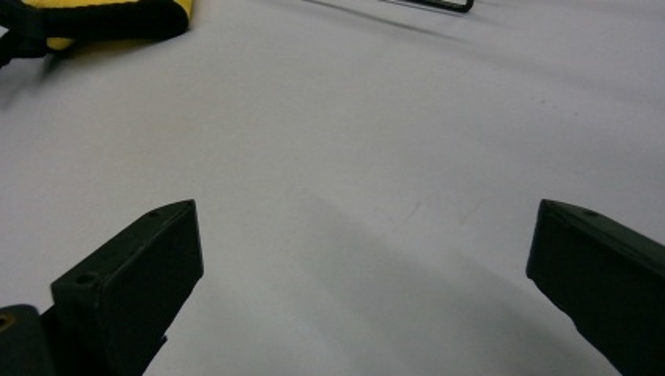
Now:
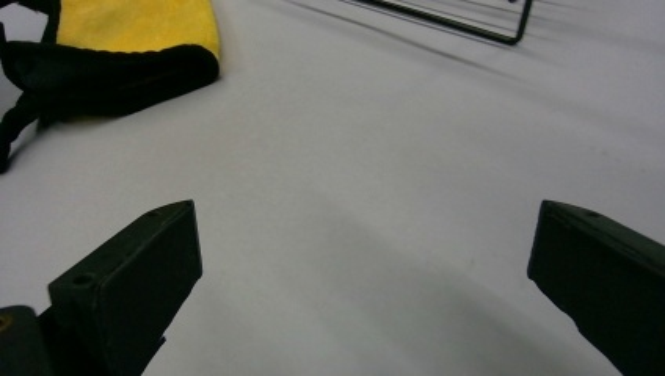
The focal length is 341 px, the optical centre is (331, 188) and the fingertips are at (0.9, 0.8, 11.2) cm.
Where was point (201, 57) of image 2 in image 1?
[172, 9]
